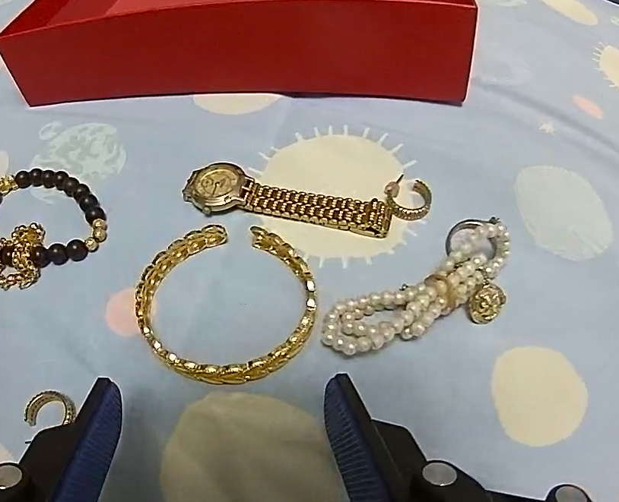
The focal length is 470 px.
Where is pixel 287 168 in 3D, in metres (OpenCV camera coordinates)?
(-0.009, -0.033, 0.186)

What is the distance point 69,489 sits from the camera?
70 mm

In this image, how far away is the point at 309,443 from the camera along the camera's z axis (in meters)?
0.124

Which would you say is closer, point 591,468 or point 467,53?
point 591,468

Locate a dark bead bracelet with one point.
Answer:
(38, 233)

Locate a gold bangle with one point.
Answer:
[228, 301]

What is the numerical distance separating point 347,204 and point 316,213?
0.040 feet

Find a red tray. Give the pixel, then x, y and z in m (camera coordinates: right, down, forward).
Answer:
(243, 55), at (-0.027, -0.089, 0.197)

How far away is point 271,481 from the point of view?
0.383 feet

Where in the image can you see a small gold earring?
(51, 405)

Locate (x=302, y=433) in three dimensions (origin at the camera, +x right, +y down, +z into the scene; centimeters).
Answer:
(-0.1, 5.1, 12.5)

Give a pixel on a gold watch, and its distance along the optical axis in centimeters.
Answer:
(289, 199), 17.5 centimeters

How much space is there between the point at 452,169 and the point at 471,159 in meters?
0.012

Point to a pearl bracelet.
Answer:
[418, 301]

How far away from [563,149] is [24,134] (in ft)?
0.888

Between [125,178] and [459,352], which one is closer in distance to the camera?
[459,352]

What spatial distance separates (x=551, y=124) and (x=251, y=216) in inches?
5.98

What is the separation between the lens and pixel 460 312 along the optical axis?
0.147 metres

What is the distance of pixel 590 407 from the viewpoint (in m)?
0.125

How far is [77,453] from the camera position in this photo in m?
0.078

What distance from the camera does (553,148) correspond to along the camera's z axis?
0.628ft

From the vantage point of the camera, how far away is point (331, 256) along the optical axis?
0.162 m
